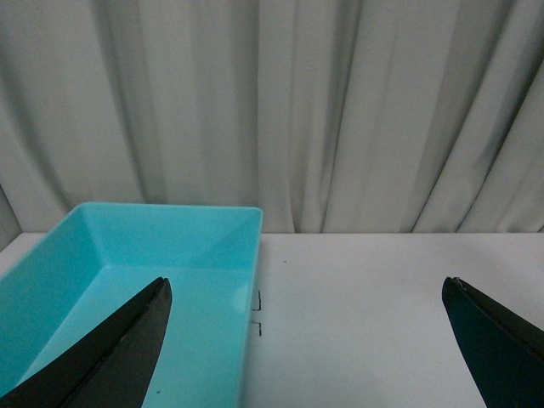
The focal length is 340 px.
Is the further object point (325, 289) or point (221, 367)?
point (325, 289)

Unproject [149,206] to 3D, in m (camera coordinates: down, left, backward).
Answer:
(-0.004, 0.158, -0.438)

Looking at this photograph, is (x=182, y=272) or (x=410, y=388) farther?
(x=182, y=272)

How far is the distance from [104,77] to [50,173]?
187mm

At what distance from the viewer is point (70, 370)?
6.4cm

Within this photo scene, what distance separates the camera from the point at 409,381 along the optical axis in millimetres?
350

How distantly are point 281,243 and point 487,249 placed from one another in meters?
0.33

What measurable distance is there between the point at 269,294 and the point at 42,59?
40.6 centimetres

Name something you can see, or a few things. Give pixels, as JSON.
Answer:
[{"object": "turquoise bin", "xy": [170, 255]}]

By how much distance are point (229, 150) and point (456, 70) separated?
31.4 centimetres

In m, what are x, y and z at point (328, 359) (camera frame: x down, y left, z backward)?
(0.164, -0.062, -0.370)

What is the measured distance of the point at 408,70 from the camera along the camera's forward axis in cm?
40.8

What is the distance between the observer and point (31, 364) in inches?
14.00

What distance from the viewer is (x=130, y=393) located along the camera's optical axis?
0.08 meters

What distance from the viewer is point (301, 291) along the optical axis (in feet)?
1.49

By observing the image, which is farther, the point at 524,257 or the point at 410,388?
the point at 524,257

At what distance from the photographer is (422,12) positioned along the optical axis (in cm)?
37.4

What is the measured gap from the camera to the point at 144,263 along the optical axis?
48.6 centimetres
